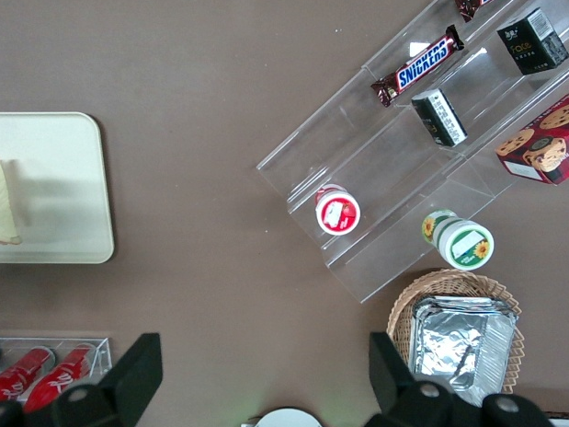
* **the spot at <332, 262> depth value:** 58.5 cm
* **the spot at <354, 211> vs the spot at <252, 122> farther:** The spot at <252, 122>
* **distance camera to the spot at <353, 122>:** 56.4 cm
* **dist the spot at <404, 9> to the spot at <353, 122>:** 17.1 cm
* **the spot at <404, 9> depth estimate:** 52.3 cm
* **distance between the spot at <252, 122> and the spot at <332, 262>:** 25.5 cm
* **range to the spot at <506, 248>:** 61.2 cm
